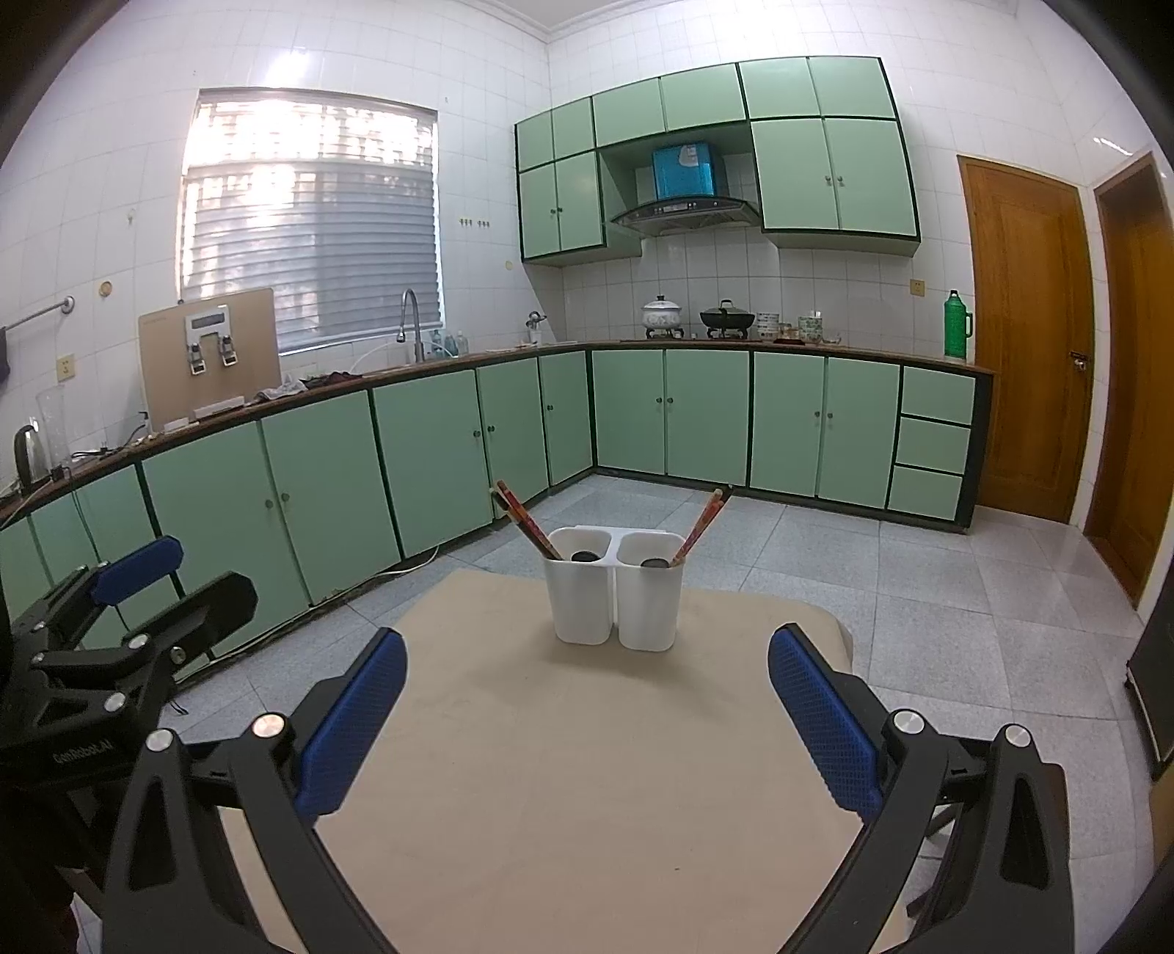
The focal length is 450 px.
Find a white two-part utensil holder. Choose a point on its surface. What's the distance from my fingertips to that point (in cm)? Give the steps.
Where the fingertips would meet: at (591, 623), depth ≈ 12.9 cm
White two-part utensil holder: at (605, 591), depth ≈ 47.2 cm
Forward = object depth − fingertip depth = 47.2 − 12.9 = 34.3 cm
Right of the fingertips ≈ 1.8 cm
Down from the fingertips ≈ 6.0 cm
Straight-line distance = √(forward² + right² + down²) = √(34.3² + 1.8² + 6.0²) = 34.9 cm
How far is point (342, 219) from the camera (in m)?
1.595
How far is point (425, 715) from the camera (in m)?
0.411
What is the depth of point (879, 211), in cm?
140.4
